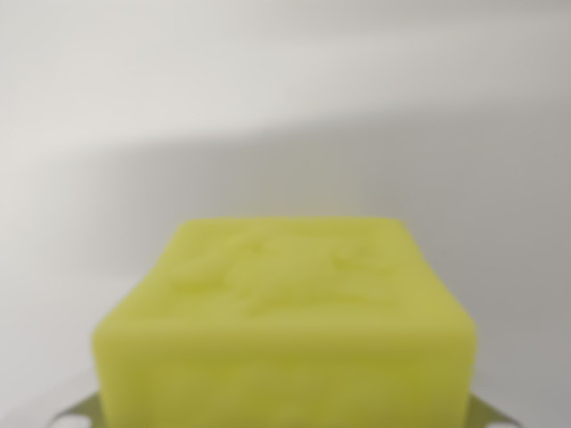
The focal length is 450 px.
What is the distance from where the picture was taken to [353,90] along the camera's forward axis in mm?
125

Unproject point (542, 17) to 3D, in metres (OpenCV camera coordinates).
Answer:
(0.066, -0.052, 0.119)

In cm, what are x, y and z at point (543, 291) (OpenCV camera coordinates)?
(7.9, 2.4, 14.3)

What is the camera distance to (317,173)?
13.2 cm

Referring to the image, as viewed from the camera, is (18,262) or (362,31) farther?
(18,262)

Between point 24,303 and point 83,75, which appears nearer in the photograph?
point 83,75

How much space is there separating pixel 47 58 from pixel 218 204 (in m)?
0.06

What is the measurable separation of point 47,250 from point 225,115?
2.74 inches

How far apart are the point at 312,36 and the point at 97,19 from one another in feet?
0.19

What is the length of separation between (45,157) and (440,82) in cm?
11.4

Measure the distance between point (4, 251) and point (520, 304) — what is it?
0.16m

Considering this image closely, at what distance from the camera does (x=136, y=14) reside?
0.12 metres

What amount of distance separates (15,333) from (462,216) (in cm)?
14.7

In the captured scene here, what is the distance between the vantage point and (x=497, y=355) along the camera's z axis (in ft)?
0.49

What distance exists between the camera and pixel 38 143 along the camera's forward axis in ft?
0.43

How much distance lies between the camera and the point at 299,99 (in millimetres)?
126

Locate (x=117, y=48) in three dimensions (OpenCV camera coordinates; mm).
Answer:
(-47, -45, 122)

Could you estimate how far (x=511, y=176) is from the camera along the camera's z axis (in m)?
0.13

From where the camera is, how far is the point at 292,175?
0.13 metres

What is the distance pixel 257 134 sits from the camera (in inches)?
5.07
